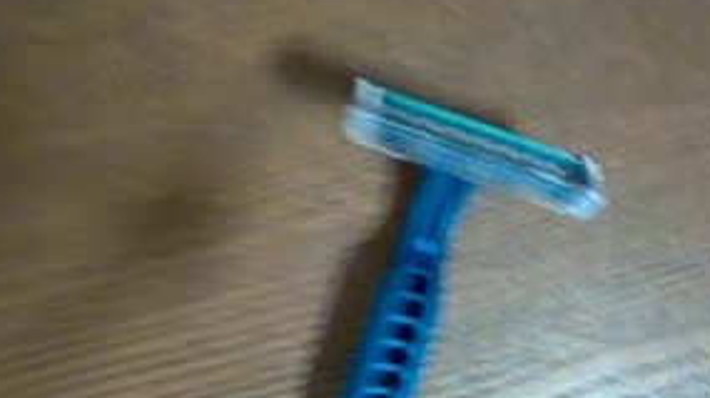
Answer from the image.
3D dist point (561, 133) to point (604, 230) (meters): 0.021
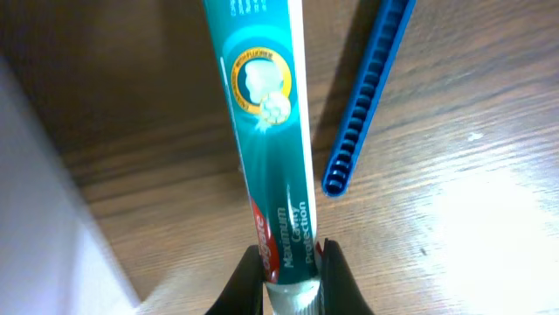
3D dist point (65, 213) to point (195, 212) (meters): 0.061
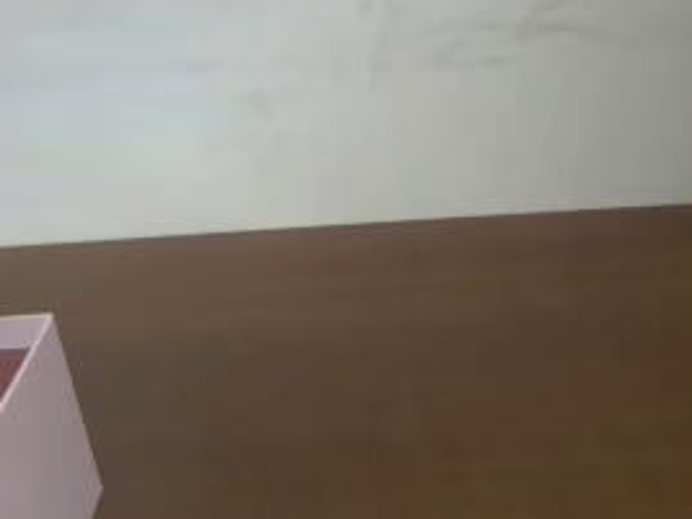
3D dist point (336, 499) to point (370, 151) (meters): 0.313
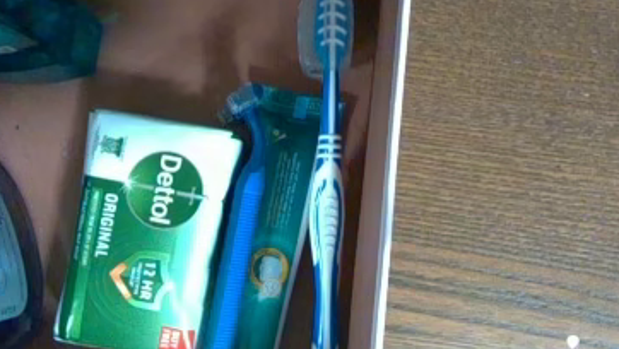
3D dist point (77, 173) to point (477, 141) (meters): 0.167
